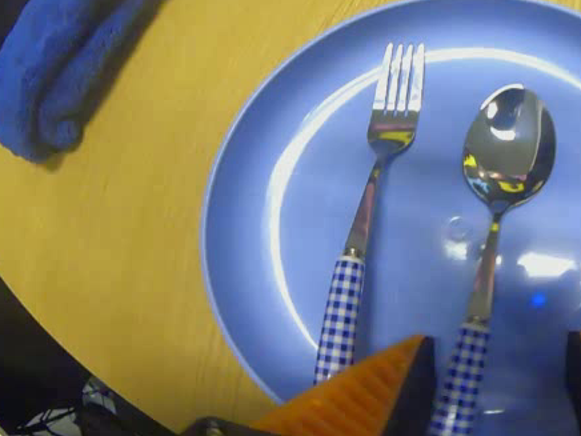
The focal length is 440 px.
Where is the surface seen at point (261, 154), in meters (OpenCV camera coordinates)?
(-0.013, -0.030, 0.190)

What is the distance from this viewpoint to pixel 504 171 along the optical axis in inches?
5.90

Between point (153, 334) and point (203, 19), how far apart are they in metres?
0.22

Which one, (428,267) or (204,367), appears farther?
(204,367)

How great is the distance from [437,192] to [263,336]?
0.318 ft

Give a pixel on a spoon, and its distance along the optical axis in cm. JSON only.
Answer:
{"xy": [495, 207], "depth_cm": 15.2}

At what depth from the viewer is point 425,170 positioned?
0.17 m

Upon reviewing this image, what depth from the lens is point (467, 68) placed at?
16.9cm

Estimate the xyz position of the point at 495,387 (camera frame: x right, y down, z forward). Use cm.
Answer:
(6.8, 7.5, 14.0)

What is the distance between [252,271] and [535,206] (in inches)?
4.65

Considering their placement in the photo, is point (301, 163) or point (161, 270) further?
point (161, 270)

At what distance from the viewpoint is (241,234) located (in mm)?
185

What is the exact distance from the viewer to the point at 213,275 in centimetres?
17.4

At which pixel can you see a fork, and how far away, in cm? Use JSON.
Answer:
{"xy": [368, 207], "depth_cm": 17.0}

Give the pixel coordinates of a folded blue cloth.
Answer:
(73, 48)

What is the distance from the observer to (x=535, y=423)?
0.13 metres

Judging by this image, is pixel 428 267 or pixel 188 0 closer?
pixel 428 267

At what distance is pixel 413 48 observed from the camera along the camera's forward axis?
6.93 inches

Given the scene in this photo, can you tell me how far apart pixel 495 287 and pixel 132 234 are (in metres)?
0.20

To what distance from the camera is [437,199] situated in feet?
0.55
